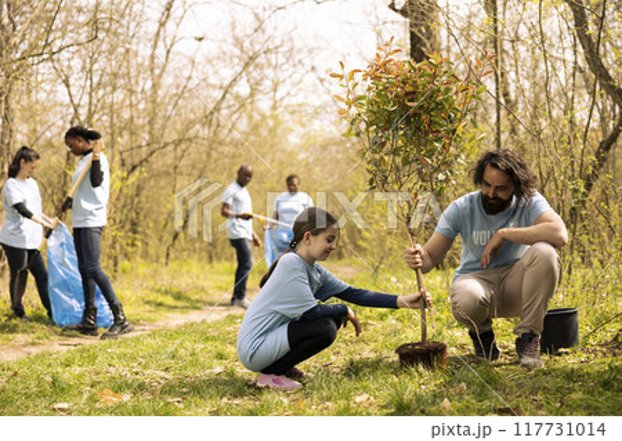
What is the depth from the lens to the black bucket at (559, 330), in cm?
349.2
